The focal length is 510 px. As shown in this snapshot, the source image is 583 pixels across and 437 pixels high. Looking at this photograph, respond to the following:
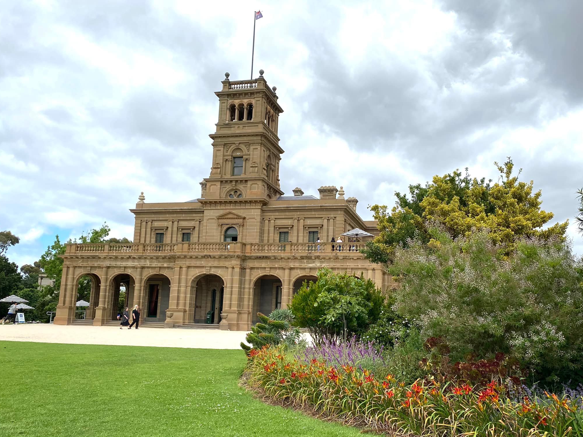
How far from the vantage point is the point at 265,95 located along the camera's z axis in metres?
45.0

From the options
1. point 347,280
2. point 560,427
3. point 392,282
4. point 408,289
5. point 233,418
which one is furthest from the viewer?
point 392,282

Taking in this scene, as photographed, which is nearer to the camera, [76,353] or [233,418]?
[233,418]

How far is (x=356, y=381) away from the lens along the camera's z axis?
8864 millimetres

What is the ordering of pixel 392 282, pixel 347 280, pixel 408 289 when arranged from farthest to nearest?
pixel 392 282, pixel 347 280, pixel 408 289

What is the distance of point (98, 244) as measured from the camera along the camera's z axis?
40.3 meters

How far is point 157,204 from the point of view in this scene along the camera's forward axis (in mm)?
47664

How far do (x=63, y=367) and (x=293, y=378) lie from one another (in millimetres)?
6993

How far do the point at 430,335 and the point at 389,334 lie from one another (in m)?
3.89

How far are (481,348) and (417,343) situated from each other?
1669 mm

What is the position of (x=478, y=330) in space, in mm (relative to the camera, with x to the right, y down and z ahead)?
(3422, 2061, 9318)

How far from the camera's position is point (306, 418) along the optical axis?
862 cm

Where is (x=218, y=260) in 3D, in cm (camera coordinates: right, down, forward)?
(-534, 305, 3742)

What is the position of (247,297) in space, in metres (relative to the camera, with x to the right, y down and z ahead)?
(-3.19, 5.74, 36.92)

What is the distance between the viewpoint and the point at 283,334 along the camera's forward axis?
14.8m

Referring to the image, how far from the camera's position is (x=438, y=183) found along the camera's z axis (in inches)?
897

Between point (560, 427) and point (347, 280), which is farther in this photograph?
point (347, 280)

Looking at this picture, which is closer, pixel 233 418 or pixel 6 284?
pixel 233 418

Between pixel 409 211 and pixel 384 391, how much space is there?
15627 mm

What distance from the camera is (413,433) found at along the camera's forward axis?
7.69 meters

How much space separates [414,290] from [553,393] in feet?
13.6

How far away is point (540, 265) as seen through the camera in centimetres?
962

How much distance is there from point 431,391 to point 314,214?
34.6 meters
